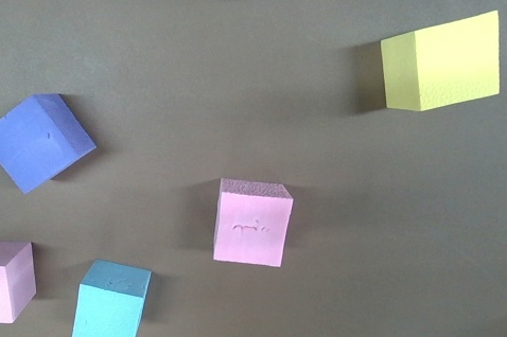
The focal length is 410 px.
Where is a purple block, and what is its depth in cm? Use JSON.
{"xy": [39, 138], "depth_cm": 33.6}
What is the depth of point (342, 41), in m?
0.364
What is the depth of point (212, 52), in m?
0.369
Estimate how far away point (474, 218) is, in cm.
41.2
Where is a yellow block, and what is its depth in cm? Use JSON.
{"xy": [438, 66], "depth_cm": 31.1}
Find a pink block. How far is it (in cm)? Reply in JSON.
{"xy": [254, 209], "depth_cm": 35.1}
